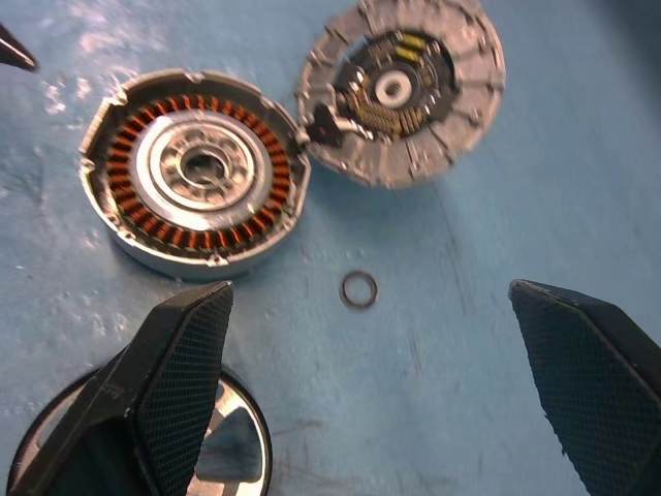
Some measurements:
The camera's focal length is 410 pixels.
### For a two-finger grasp, how wide is the small washer at (356, 274)?
About 2.1 centimeters.

### Estimate the camera's range to the small washer at (356, 274).
About 21.8 centimeters.

